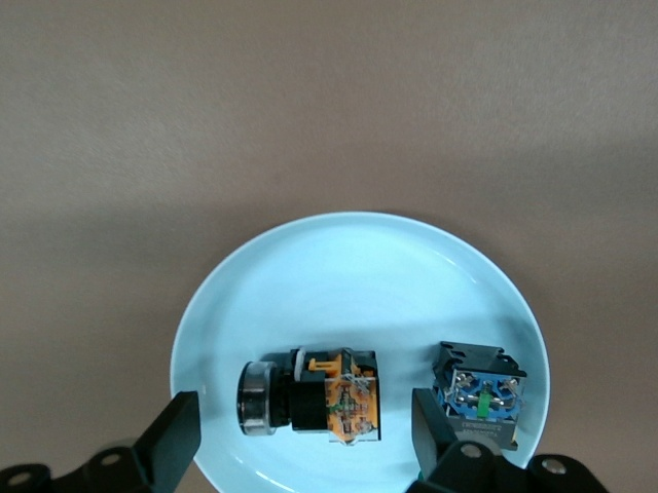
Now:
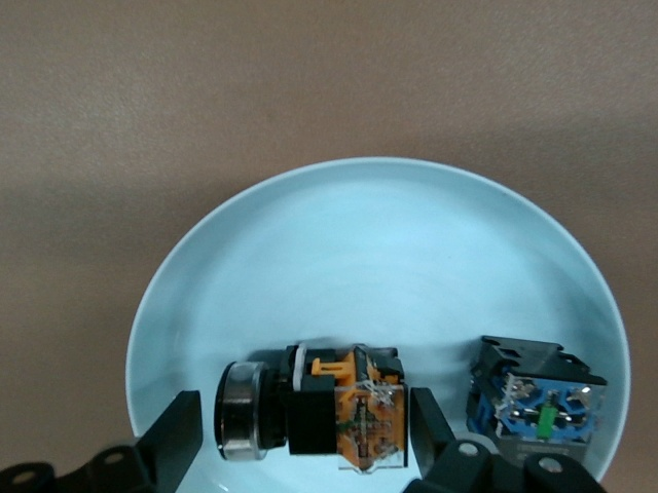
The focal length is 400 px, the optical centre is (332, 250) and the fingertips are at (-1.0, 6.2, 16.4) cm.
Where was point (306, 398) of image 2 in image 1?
[304, 387]
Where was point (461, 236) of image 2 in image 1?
[422, 267]
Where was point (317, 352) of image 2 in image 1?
[313, 354]
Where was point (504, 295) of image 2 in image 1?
[456, 310]
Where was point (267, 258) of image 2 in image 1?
[277, 282]
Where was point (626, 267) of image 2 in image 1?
[550, 289]
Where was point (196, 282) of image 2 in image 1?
[223, 300]
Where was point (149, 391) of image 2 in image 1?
[186, 380]
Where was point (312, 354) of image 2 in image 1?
[309, 355]
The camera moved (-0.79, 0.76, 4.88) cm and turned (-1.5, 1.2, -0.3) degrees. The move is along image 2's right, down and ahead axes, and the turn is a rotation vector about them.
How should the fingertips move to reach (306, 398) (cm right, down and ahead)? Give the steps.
Match in image 1: (304, 387)
Lens distortion: small
Corrected for the turn = (304, 387) rotated by (1.5, -1.2, 0.3) degrees = (295, 375)
Parallax in y = 375 - 398 = -23 px
Pixels from centre = 375 - 250 = 125 px
Depth = (focal length × move down - pixels from centre × move ahead) / parallax = (400 × 0.76 - 125 × 4.88) / (-23) = (304 - 610) / (-23) = -306 / (-23) = 13.3 cm
Right of the camera = (x - centre x) × depth / focal length = (306 - 332) × 13.3 / 400 = -0.9 cm
Down from the camera = (y - centre y) × depth / focal length = (398 - 250) × 13.3 / 400 = 4.9 cm
From the fingertips = (right, down, depth) - fingertips = (-0.9, 4.9, 13.3) - (-1.0, 6.2, 16.4) = (0.1, -1.3, -3.1) cm
Between the fingers? maybe
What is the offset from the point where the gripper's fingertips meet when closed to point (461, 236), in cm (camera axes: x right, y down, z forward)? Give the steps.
Match in image 1: (422, 267)
Lens distortion: small
Corrected for the turn = (422, 267) rotated by (1.5, -1.2, 0.3) degrees = (413, 257)
Parallax in x = 413 - 461 = -48 px
Pixels from centre = 413 - 332 = 81 px
Depth = (focal length × move right - pixels from centre × move ahead) / parallax = (400 × (-0.79) - 81 × 4.88) / (-48) = (-316 - 395.28) / (-48) = -711.28 / (-48) = 14.8 cm
Right of the camera = (x - centre x) × depth / focal length = (461 - 332) × 14.8 / 400 = 4.8 cm
Down from the camera = (y - centre y) × depth / focal length = (236 - 250) × 14.8 / 400 = -0.5 cm
From the fingertips = (right, down, depth) - fingertips = (4.8, -0.5, 14.8) - (-1.0, 6.2, 16.4) = (5.8, -6.7, -1.6) cm
Between the fingers? no
